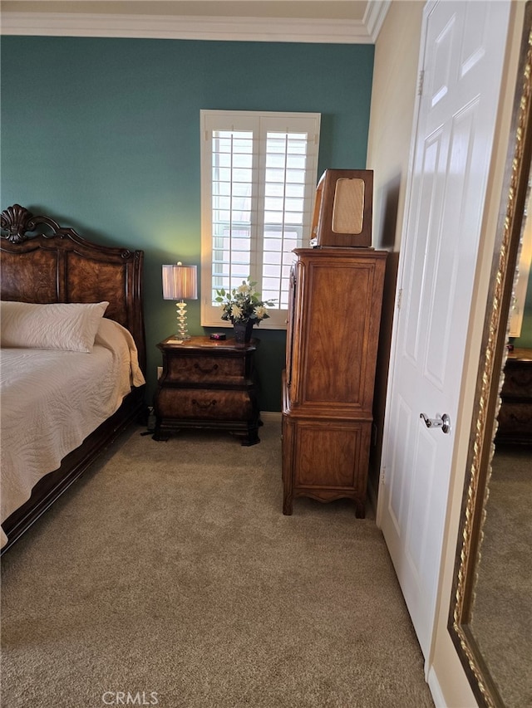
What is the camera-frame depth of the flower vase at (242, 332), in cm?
327.3
